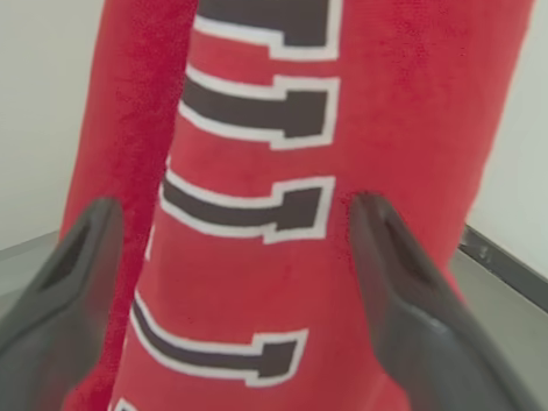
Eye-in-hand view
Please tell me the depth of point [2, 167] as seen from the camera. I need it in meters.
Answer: About 0.666 m.
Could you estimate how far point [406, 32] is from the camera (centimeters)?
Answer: Maybe 10.9 cm.
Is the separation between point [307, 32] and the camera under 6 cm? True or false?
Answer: False
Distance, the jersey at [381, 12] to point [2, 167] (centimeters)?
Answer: About 66.0 cm apart.
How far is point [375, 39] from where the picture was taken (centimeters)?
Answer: Estimated at 10.8 cm.
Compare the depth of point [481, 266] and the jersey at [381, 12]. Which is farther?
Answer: Point [481, 266] is further away.
